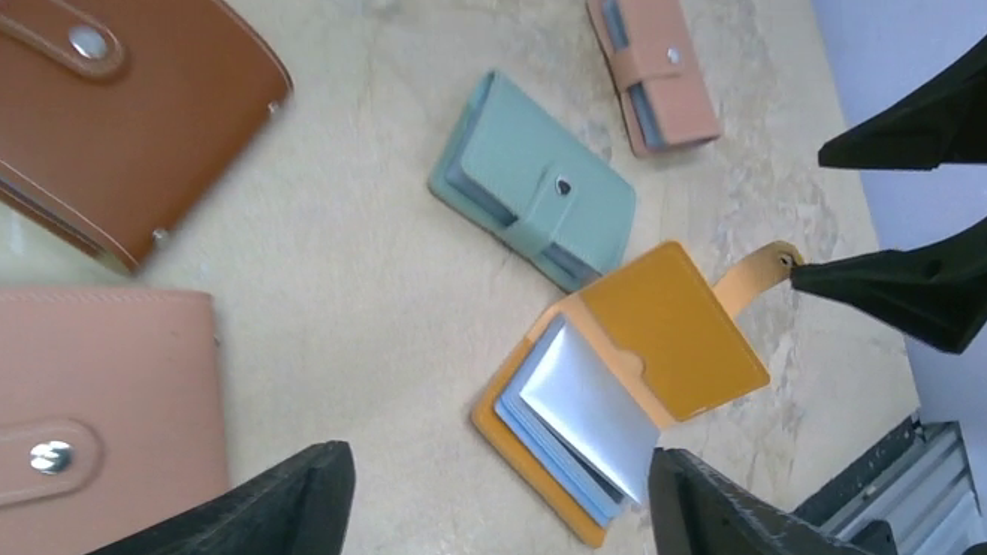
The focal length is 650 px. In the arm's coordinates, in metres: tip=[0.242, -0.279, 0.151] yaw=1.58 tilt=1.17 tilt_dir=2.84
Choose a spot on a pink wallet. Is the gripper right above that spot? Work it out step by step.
Pink wallet: at (81, 454)
Where the gripper would land: (303, 479)
Offset right in the image ≈ -0.077 m
Offset up in the image ≈ 0.005 m
Image right, in the arm's axes = (cos(yaw), sin(yaw)) = (cos(1.58), sin(1.58)) = (-0.009, 1.000)
Image up, in the arm's axes = (-sin(yaw), cos(yaw)) = (-1.000, -0.009)
Move = offset right × image right + offset up × image up = -0.077 × (-0.009, 1.000) + 0.005 × (-1.000, -0.009) = (-0.004, -0.077) m
Target = tip + move = (0.242, -0.279) + (-0.004, -0.077) = (0.238, -0.356) m
Length of the move = √((-0.004)² + (-0.077)²) = 0.077 m
Lined up (within 0.02 m)? 0.077 ≥ 0.02, so no
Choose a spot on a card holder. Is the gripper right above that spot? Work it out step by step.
Card holder: at (640, 29)
Where the gripper would land: (303, 479)
Offset right in the image ≈ 0.170 m
Offset up in the image ≈ 0.274 m
Image right, in the arm's axes = (cos(yaw), sin(yaw)) = (cos(1.58), sin(1.58)) = (-0.009, 1.000)
Image up, in the arm's axes = (-sin(yaw), cos(yaw)) = (-1.000, -0.009)
Move = offset right × image right + offset up × image up = 0.170 × (-0.009, 1.000) + 0.274 × (-1.000, -0.009) = (-0.276, 0.168) m
Target = tip + move = (0.242, -0.279) + (-0.276, 0.168) = (-0.034, -0.111) m
Length of the move = √((-0.276)² + 0.168²) = 0.323 m
Lined up (within 0.02 m)? 0.323 ≥ 0.02, so no
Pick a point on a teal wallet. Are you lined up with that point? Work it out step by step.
Teal wallet: at (521, 178)
Where the gripper would land: (303, 479)
Offset right in the image ≈ 0.083 m
Offset up in the image ≈ 0.146 m
Image right, in the arm's axes = (cos(yaw), sin(yaw)) = (cos(1.58), sin(1.58)) = (-0.009, 1.000)
Image up, in the arm's axes = (-sin(yaw), cos(yaw)) = (-1.000, -0.009)
Move = offset right × image right + offset up × image up = 0.083 × (-0.009, 1.000) + 0.146 × (-1.000, -0.009) = (-0.147, 0.082) m
Target = tip + move = (0.242, -0.279) + (-0.147, 0.082) = (0.095, -0.197) m
Length of the move = √((-0.147)² + 0.082²) = 0.168 m
Lined up (within 0.02 m)? 0.168 ≥ 0.02, so no
